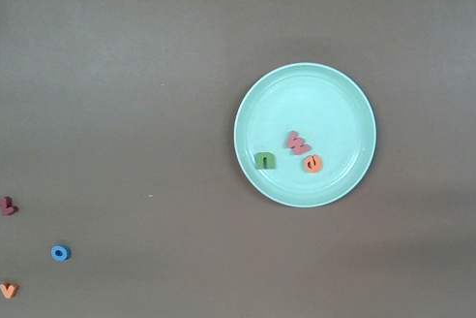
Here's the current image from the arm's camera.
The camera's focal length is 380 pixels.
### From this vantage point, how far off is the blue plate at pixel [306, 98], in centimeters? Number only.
52.5

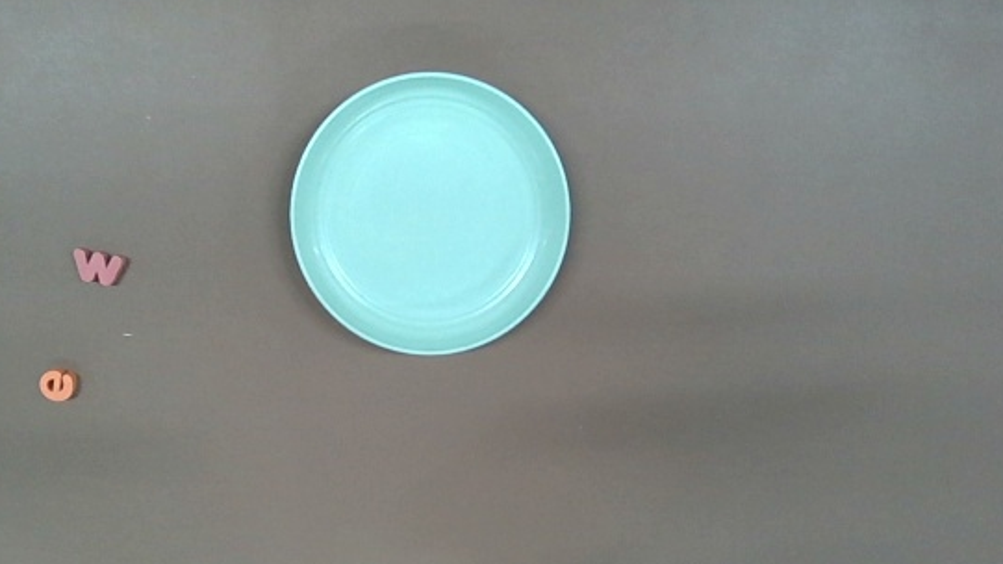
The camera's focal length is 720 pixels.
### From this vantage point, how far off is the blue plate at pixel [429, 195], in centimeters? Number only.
52.3

